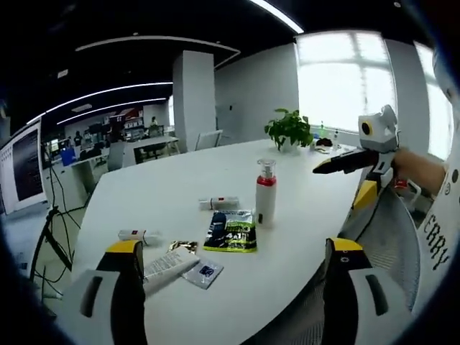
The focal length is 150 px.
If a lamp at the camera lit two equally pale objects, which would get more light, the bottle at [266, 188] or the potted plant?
The bottle.
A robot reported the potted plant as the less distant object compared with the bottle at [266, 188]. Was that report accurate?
No.
